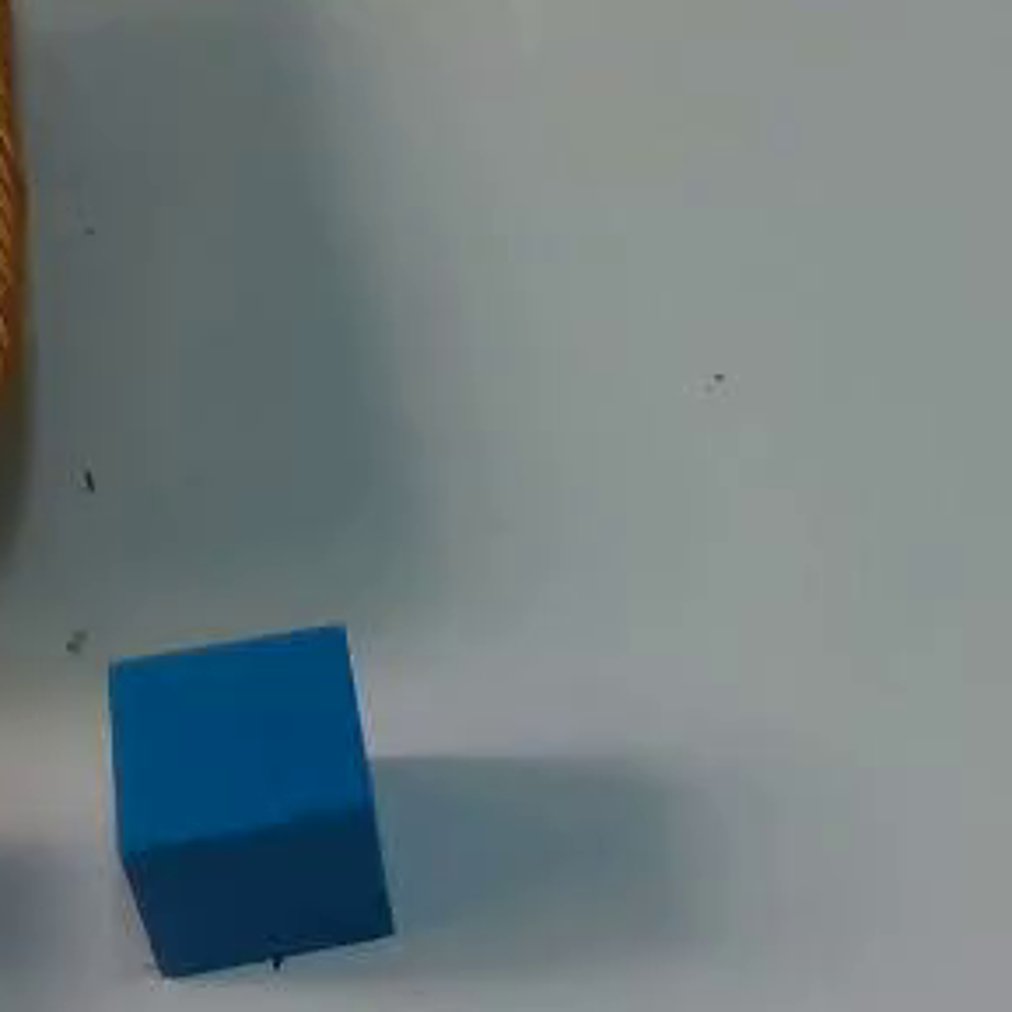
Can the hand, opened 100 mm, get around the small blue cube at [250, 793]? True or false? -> True.
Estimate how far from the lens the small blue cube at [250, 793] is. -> 0.421 m.
